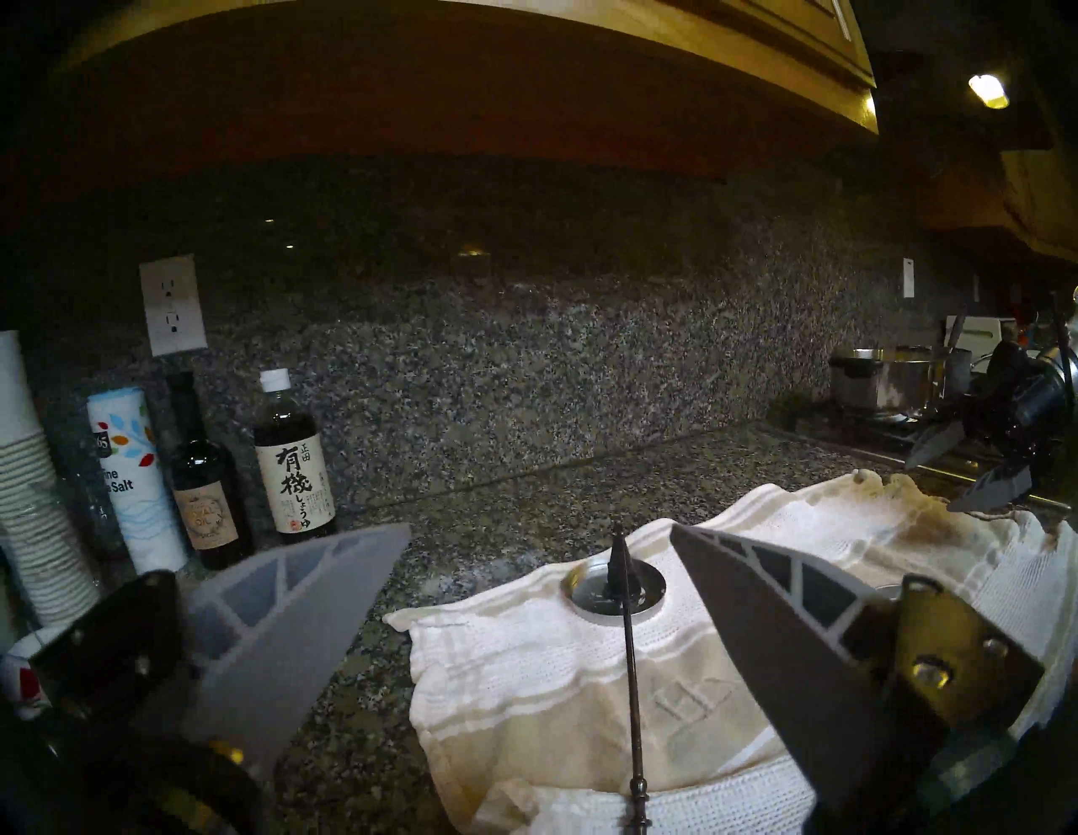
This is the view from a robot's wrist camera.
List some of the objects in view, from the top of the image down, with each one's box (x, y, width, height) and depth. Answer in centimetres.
- stainless steel pot: [829, 347, 117, 71]; 58.2 cm
- soy sauce bottle: [253, 369, 83, 175]; 40.8 cm
- dark glass bottle: [167, 372, 87, 198]; 38.9 cm
- white beige towel: [384, 471, 694, 362]; 22.5 cm
- metal pot lid: [562, 556, 104, 71]; 33.6 cm

